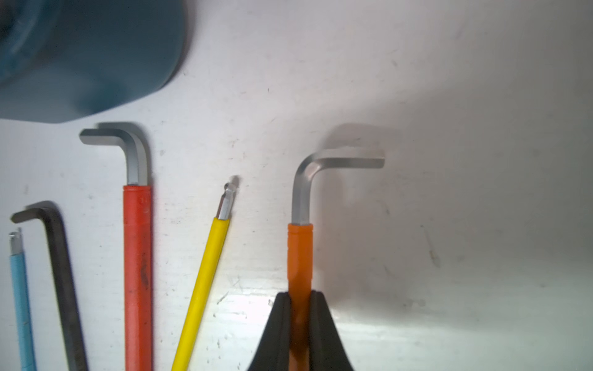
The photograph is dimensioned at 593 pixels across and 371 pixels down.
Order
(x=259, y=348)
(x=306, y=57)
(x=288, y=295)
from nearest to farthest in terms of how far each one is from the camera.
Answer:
(x=259, y=348)
(x=288, y=295)
(x=306, y=57)

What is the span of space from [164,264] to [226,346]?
0.062 metres

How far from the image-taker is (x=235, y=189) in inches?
4.72

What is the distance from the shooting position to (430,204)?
10.1cm

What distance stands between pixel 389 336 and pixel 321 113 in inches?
4.50

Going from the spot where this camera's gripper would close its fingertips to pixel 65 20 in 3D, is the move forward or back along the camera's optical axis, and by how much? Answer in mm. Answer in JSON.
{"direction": "back", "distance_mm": 26}

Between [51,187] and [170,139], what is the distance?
0.363 feet

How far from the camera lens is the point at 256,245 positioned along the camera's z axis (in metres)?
0.121

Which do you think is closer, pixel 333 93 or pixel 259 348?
pixel 259 348

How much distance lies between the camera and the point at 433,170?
3.96 inches

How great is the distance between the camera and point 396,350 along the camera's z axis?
0.353 feet

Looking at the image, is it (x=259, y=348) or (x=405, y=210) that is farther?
(x=405, y=210)

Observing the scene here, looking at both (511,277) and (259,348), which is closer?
(259,348)

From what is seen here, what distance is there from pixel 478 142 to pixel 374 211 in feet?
0.182

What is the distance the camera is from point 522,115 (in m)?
0.092

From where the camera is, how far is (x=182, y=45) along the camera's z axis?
0.373ft

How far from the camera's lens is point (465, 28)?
96mm

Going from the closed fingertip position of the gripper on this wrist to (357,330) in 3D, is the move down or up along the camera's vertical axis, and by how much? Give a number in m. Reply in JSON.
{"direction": "down", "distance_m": 0.023}

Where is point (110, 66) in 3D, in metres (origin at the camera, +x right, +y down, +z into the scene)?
(-0.085, -0.050, 0.095)

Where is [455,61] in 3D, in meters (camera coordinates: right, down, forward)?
(0.075, -0.053, 0.098)

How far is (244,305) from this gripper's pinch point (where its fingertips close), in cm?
4.6

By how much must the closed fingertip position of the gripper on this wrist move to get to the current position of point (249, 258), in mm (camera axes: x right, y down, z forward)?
(-28, -9, 27)

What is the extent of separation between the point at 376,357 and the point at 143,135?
0.603 ft

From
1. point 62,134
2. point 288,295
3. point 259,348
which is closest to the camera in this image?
point 259,348

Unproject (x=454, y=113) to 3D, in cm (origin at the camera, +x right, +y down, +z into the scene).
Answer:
(7.5, -3.1, 9.8)

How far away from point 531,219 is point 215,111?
0.542ft

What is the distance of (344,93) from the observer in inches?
4.24
